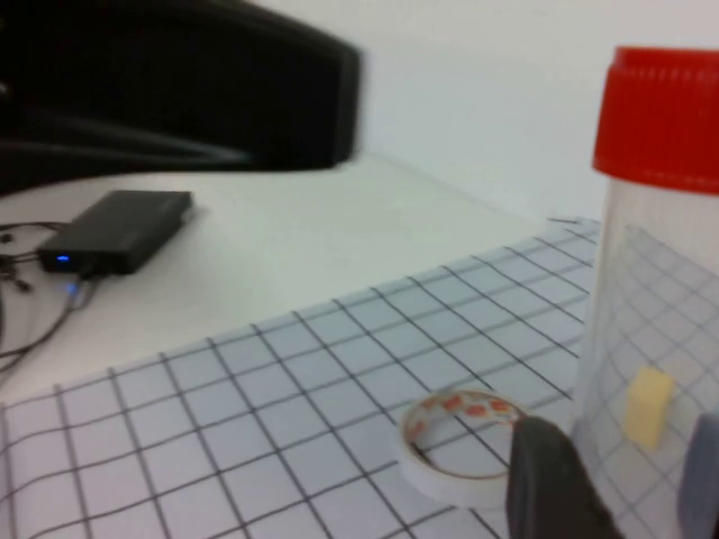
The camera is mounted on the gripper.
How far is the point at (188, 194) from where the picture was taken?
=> 0.807 metres.
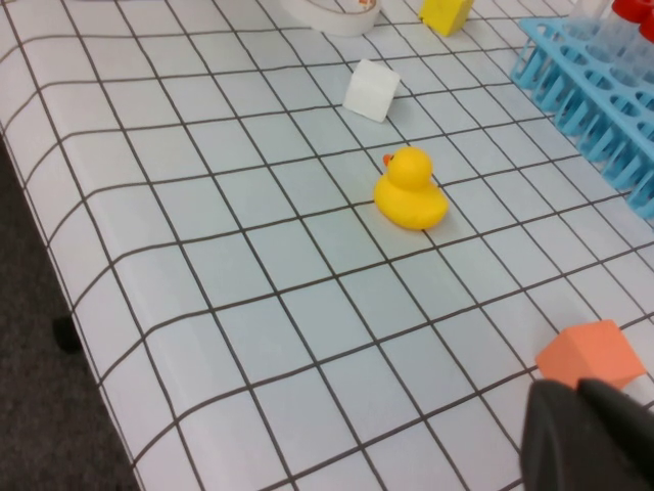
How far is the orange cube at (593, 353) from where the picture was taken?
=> 0.335 metres.
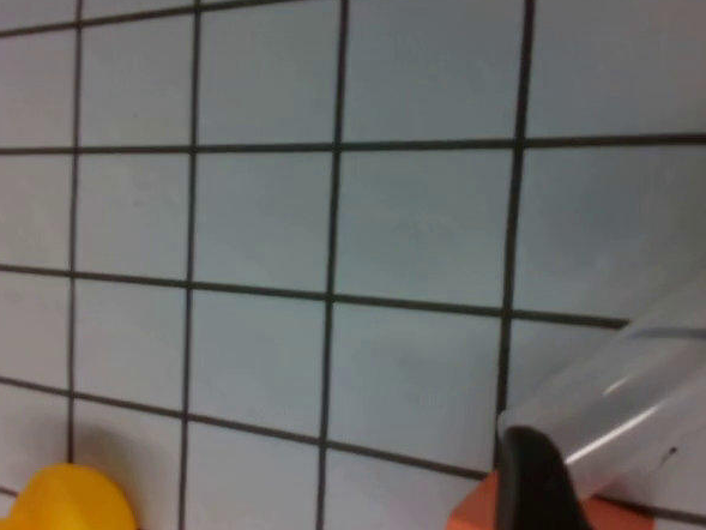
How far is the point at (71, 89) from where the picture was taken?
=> 0.257 metres.
